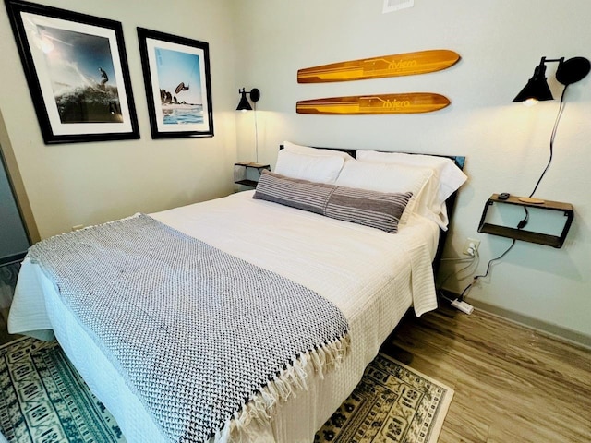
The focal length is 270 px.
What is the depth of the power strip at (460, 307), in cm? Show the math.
Opposite edges: (451, 301), (473, 311)
Real span ≈ 17.6 cm
Apparent span = √((473 - 451)² + (311 - 301)²) = 24 px
Depth = focal length × real span / apparent span = 270 × 17.6 / 24 = 198.0 cm
